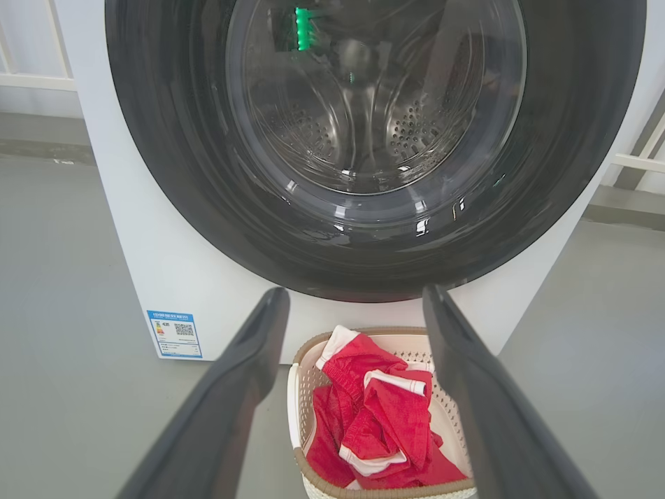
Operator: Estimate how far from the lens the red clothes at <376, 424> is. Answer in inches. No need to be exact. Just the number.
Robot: 17
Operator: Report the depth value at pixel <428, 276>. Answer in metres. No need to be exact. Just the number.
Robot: 0.44
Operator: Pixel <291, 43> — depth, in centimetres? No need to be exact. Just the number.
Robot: 35
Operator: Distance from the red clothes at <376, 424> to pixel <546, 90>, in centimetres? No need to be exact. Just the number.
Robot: 45
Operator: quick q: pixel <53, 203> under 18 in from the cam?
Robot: No
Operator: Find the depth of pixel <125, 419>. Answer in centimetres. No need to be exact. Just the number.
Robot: 49
